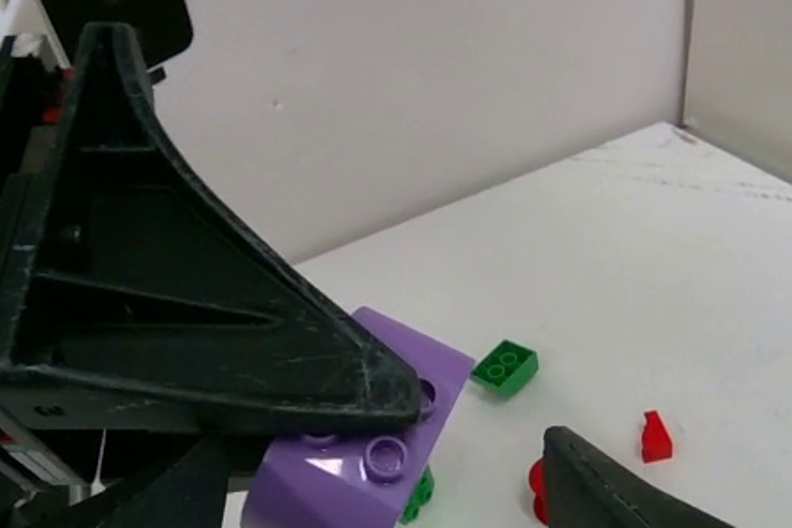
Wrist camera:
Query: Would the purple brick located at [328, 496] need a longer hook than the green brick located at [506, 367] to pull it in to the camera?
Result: No
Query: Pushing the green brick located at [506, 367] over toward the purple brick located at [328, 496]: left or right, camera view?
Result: Left
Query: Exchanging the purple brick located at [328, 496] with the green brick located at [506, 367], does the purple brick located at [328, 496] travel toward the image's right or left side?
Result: Right
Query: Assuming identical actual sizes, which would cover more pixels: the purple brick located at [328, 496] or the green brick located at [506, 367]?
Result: The purple brick
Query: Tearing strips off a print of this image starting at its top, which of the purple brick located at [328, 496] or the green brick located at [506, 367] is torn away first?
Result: The green brick
